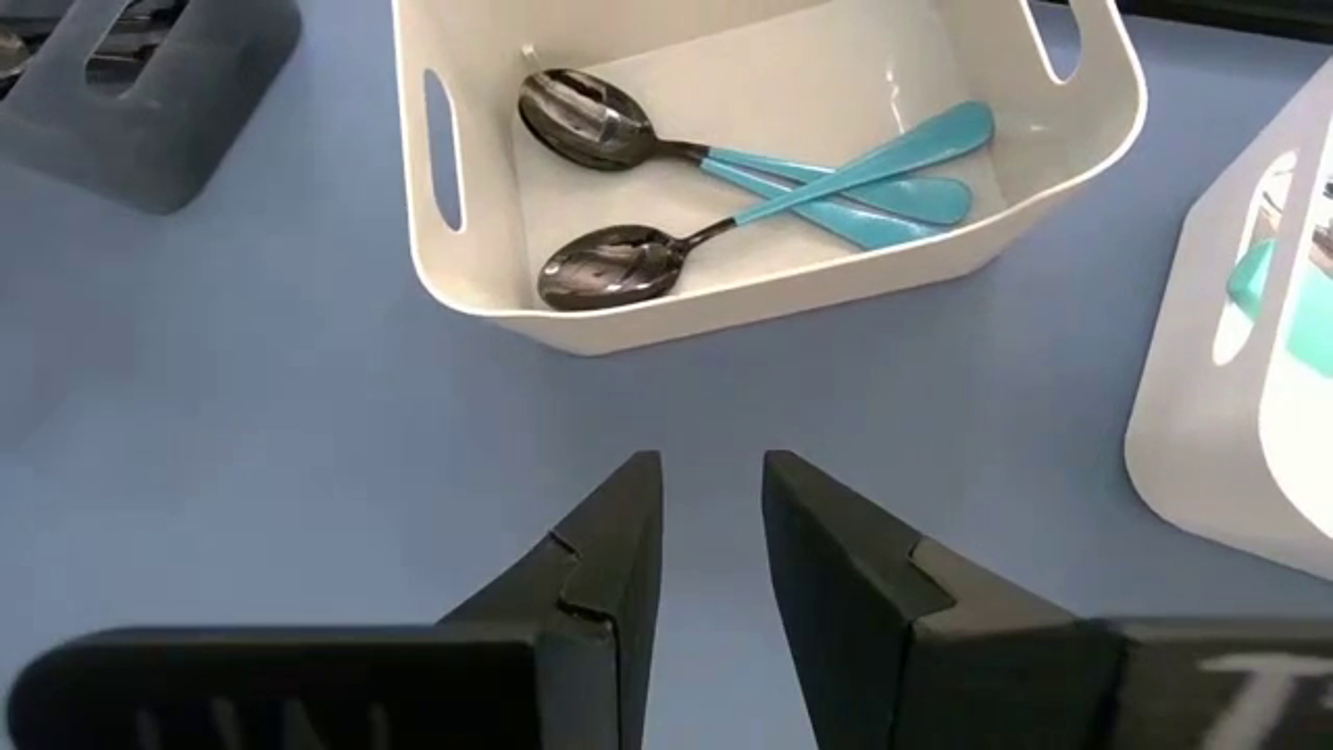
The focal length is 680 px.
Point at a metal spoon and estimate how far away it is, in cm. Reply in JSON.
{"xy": [617, 267], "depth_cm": 24.4}
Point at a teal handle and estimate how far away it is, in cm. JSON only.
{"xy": [954, 132], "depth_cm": 24.4}
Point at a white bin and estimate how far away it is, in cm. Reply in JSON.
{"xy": [817, 73], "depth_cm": 26.8}
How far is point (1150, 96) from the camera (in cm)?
24.5
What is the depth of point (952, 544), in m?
0.225
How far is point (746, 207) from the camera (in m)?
0.261
